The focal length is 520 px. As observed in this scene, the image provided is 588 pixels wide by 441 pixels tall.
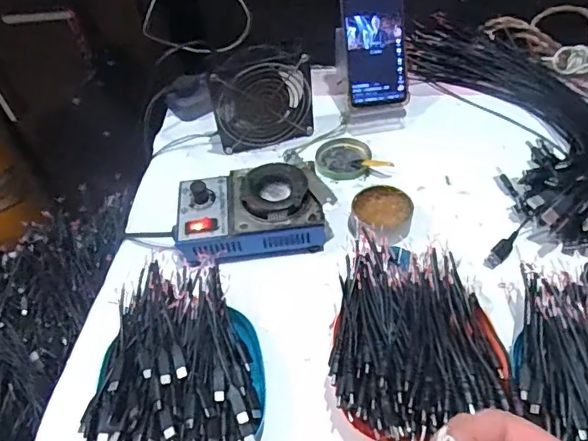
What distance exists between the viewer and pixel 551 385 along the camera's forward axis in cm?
39.3

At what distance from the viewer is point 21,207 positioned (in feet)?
4.02

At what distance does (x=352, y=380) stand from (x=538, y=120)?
433mm

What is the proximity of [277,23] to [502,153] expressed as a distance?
343mm

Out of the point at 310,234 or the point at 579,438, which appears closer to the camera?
the point at 579,438

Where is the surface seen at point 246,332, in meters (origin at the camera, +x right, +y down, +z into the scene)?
(-0.042, 0.097, 0.453)

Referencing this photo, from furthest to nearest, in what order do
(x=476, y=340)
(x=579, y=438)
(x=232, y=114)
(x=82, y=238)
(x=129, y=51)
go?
(x=82, y=238), (x=129, y=51), (x=232, y=114), (x=476, y=340), (x=579, y=438)

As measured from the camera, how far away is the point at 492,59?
710 millimetres

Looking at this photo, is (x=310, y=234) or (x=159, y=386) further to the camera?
(x=310, y=234)

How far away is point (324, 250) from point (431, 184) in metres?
0.15

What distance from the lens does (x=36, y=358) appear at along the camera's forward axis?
2.577 feet

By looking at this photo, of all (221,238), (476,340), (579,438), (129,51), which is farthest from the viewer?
(129,51)

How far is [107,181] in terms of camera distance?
864 millimetres

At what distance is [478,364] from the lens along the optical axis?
0.41 metres

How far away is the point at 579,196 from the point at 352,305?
0.841ft

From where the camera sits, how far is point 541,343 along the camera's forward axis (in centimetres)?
41.6

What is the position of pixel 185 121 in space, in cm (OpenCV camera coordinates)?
(-14.8, -13.5, 71.1)

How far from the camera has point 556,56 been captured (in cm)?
68.0

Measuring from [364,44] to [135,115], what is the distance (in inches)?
13.68

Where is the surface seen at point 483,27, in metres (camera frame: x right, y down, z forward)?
(0.260, -0.266, 0.718)

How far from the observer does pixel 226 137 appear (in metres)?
0.65

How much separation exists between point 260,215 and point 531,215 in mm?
272

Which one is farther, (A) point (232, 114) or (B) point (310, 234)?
(A) point (232, 114)
